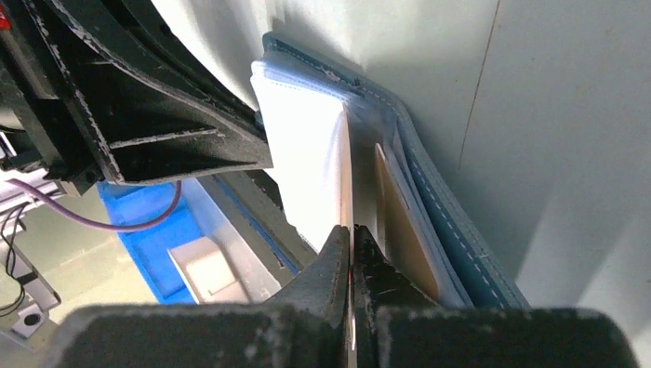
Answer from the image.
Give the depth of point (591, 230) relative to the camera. Approximately 8.4 cm
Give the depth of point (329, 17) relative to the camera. Approximately 13.0 cm
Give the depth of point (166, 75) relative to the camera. Approximately 18.2 cm
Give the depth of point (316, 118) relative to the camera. Approximately 14.1 cm
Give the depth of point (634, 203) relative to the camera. Approximately 7.3 cm
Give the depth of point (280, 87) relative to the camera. Approximately 14.2 cm
